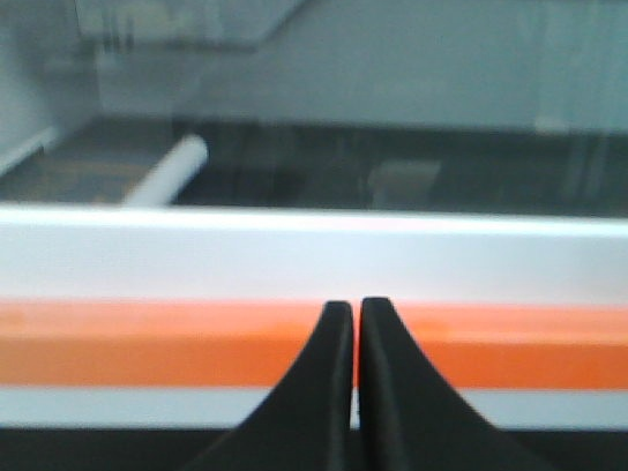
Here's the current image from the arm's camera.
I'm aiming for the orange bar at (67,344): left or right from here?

left

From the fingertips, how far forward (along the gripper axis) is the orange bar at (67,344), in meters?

approx. 0.073 m

